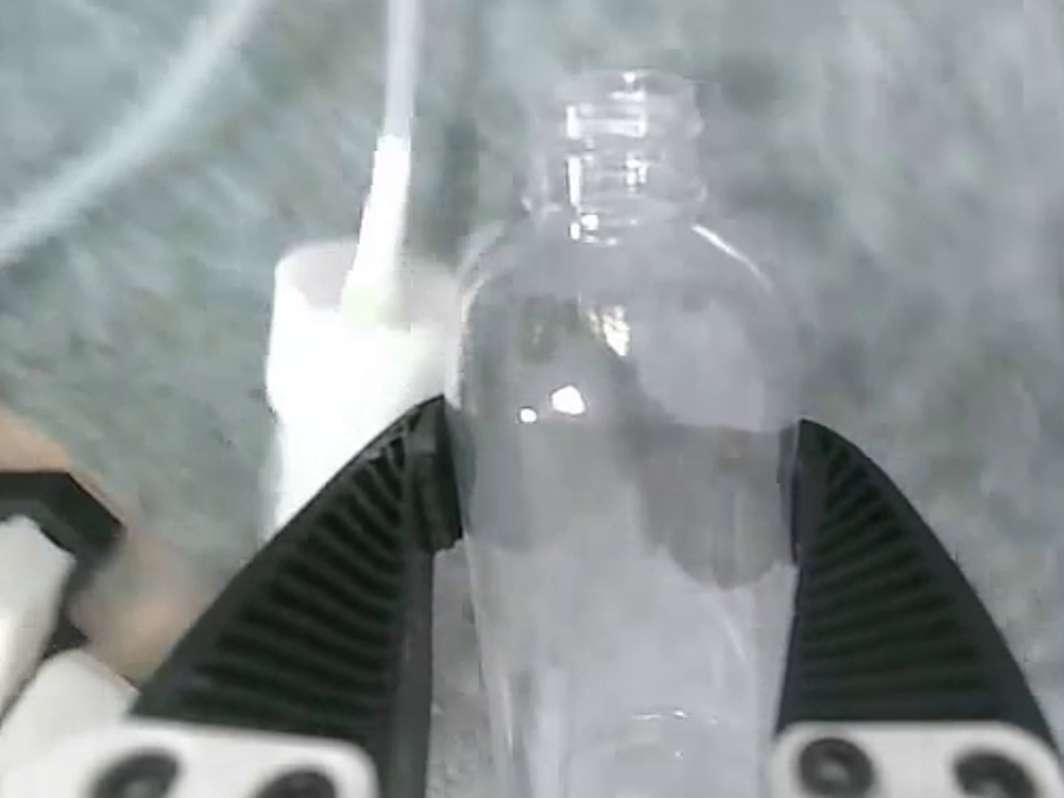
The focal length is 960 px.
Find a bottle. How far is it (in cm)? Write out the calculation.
Location: (622, 388)
Edges: (452, 435), (794, 435)
Apparent size = 794 − 452 = 342 px
True size ≈ 4.6 cm
Distance = focal length × true size / apparent size = 960 × 4.6 / 342 = 12.9 cm
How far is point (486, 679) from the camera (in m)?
0.147
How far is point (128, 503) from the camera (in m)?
0.149
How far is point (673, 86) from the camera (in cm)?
11.9
